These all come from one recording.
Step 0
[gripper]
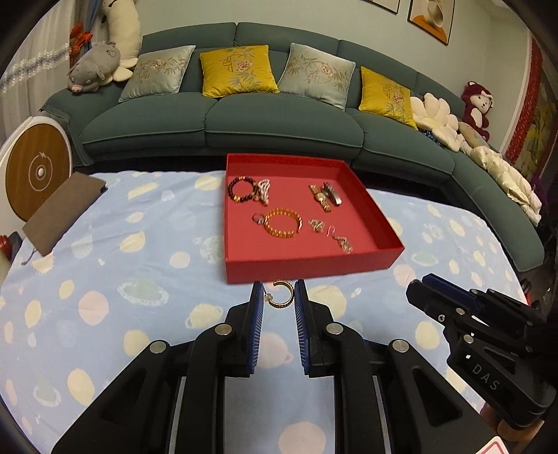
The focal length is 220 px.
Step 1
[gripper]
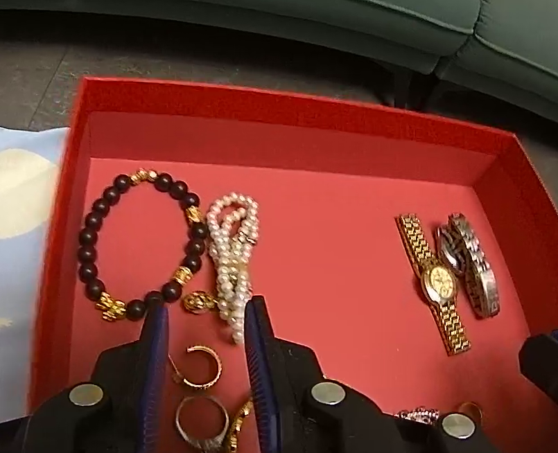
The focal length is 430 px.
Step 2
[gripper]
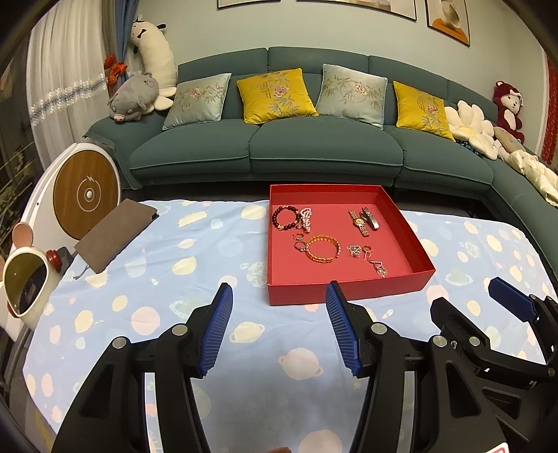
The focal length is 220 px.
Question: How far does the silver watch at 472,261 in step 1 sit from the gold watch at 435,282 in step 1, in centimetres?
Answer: 2.6

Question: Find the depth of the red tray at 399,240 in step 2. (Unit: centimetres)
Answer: 35.8

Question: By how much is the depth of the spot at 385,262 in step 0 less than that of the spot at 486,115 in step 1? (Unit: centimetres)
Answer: 79.9

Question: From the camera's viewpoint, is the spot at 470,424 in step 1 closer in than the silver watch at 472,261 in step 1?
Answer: Yes

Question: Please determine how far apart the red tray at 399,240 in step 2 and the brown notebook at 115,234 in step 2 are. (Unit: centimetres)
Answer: 58.7

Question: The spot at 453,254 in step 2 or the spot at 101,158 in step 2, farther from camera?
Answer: spot at 101,158 in step 2

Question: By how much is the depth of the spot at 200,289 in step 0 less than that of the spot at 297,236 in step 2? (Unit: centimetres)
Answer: 14.3

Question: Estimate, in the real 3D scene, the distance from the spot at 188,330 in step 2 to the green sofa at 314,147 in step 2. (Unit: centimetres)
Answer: 90.5

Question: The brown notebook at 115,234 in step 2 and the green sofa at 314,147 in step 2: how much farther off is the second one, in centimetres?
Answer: 48.1

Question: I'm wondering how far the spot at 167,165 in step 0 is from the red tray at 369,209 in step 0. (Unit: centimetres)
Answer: 113.1

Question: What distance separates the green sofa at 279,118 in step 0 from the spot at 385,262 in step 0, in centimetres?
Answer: 76.2

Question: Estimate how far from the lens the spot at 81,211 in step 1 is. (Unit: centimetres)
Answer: 16.7

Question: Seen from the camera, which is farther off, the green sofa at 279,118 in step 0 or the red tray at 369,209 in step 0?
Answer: green sofa

